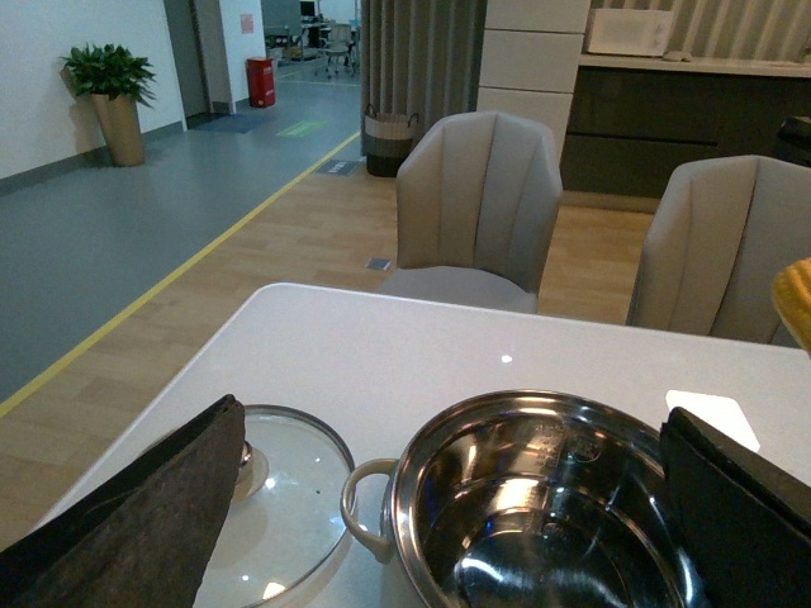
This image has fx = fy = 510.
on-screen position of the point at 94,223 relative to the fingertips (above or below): above
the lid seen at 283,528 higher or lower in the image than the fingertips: lower
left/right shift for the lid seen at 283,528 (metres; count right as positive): -0.119
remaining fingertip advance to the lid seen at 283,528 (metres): 0.222
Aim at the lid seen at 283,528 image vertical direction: down
